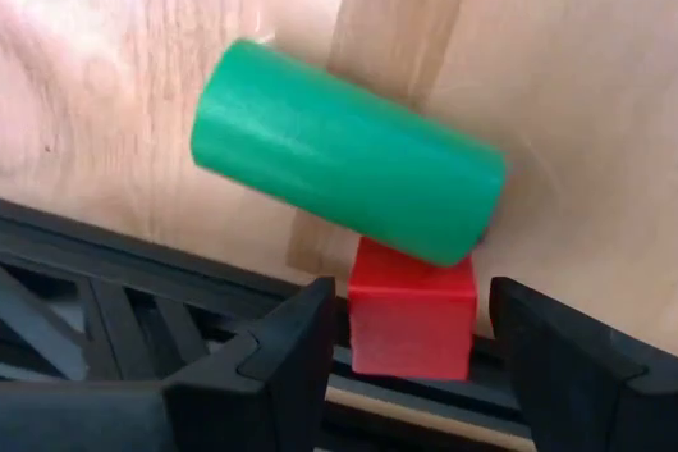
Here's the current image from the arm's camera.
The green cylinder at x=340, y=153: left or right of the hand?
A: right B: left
B
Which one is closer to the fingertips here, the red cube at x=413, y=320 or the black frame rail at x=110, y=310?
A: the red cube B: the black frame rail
A
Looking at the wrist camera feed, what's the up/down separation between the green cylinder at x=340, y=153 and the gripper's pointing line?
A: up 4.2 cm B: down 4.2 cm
A
